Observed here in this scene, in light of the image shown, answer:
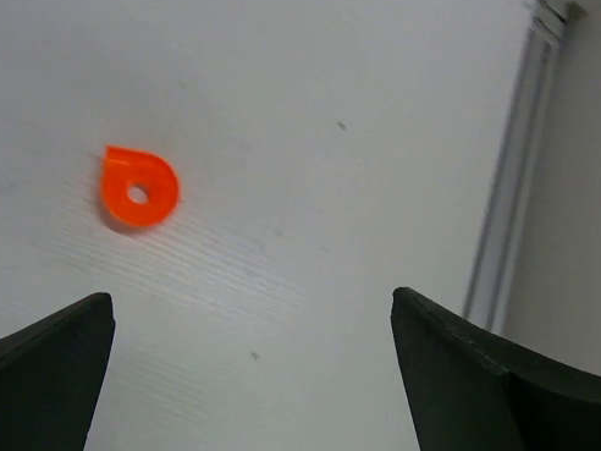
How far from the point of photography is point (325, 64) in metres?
0.392

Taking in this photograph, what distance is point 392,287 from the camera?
0.383 m

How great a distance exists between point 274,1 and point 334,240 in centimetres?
19.2

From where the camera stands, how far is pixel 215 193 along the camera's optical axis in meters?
0.329

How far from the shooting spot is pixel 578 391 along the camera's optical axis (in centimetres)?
7.1

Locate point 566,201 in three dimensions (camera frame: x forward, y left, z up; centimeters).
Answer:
(48.7, -25.9, 2.4)

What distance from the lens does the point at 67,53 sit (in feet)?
0.985

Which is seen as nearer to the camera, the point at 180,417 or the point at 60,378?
the point at 60,378

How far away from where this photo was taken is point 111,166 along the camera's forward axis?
0.940 feet

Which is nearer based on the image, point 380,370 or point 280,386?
point 280,386

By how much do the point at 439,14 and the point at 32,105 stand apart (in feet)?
1.196

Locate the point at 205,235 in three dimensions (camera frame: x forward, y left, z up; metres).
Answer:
(0.321, 0.064, -0.007)

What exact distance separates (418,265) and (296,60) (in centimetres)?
19.0

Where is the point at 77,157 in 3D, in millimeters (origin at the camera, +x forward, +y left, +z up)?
(292, 139, 43)

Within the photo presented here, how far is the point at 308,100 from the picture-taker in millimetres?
377

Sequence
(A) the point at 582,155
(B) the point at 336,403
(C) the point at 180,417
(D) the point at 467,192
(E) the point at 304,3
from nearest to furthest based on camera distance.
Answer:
(C) the point at 180,417 < (B) the point at 336,403 < (E) the point at 304,3 < (D) the point at 467,192 < (A) the point at 582,155

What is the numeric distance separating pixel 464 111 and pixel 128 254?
327 mm

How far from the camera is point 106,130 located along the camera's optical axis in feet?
0.994

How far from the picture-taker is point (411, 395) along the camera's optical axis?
0.130 meters

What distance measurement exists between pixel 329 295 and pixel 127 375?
150 mm

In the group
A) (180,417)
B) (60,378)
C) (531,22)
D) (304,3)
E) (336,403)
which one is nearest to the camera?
(60,378)

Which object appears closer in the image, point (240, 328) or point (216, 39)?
point (240, 328)

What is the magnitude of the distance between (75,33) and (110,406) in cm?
23.5
